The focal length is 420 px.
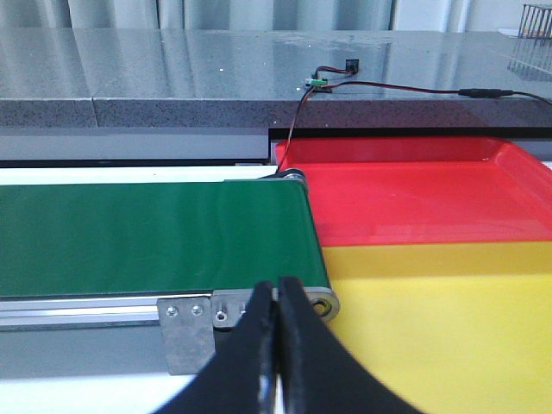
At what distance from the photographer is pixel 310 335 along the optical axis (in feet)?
0.274

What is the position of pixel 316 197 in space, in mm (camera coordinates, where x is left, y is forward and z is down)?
(-45, 504, -1)

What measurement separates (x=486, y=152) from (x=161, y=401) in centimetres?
51.1

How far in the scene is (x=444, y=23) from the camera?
3.444 ft

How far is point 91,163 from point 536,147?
61.3 cm

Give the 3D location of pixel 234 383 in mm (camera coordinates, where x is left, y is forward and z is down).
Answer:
(7, 68, 30)

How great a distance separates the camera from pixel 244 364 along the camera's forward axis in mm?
74

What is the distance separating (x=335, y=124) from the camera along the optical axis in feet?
1.797

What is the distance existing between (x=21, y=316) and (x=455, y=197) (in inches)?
17.64

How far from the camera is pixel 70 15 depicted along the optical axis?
3.296ft

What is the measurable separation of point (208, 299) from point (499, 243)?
0.859 feet

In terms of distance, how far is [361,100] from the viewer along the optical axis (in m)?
0.533

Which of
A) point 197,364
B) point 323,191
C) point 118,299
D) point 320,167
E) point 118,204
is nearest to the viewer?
point 118,299

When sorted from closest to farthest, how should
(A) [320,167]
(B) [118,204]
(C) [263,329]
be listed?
1. (C) [263,329]
2. (B) [118,204]
3. (A) [320,167]

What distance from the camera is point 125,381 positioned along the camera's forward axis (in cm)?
28.9

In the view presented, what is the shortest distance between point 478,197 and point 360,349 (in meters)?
0.290

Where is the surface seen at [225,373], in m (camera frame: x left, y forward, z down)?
(0.009, 0.072, 0.030)

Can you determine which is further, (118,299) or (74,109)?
(74,109)

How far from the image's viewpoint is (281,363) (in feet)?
0.305

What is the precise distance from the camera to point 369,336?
0.317m

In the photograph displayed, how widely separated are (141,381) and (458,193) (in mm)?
405

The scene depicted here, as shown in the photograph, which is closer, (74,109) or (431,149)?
(74,109)

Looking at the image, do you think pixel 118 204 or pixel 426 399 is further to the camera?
pixel 118 204
